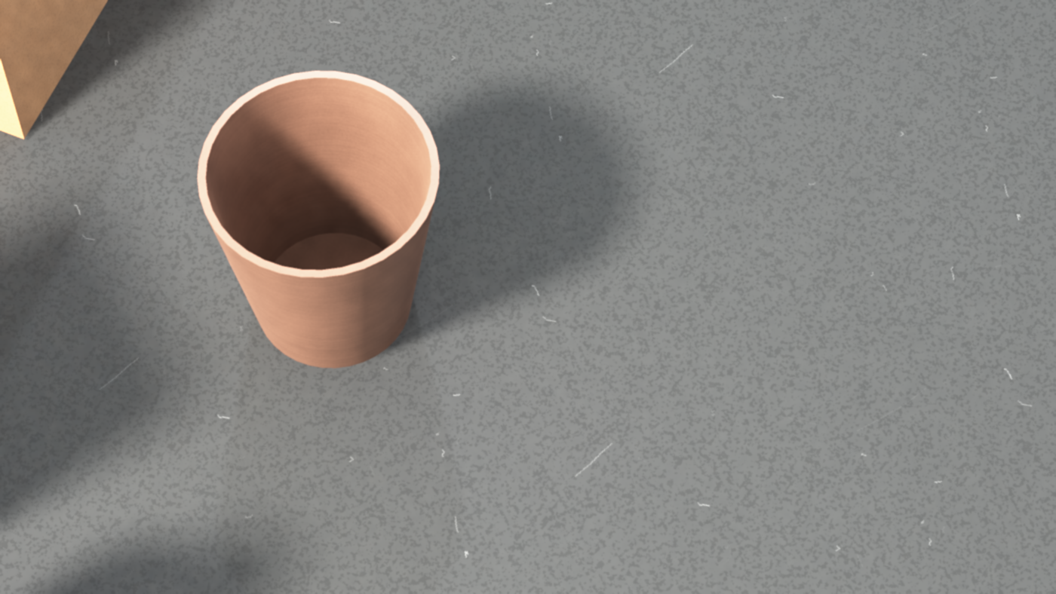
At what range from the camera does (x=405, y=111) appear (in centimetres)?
101.0

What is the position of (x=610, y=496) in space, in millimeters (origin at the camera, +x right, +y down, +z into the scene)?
(32, 77, 1042)

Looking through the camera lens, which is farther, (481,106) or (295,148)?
(481,106)

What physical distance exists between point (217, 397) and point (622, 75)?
0.223 meters

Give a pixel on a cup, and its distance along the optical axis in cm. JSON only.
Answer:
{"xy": [323, 209], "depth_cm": 108.1}

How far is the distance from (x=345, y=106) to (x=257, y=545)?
0.563ft

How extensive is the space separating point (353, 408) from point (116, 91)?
0.594 feet

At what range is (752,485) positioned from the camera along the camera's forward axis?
3.428 ft

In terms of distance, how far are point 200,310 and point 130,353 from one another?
0.033 meters

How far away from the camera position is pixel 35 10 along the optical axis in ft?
3.549

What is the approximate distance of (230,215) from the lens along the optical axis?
1.031 m

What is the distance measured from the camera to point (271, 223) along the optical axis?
1070 millimetres

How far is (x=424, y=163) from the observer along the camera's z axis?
3.321 feet

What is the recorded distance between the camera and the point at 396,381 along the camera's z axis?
1065mm

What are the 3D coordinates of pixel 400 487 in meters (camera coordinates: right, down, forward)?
(-0.049, 0.074, 1.043)

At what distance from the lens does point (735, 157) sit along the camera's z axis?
1.116 meters

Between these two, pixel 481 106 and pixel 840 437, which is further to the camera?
pixel 481 106
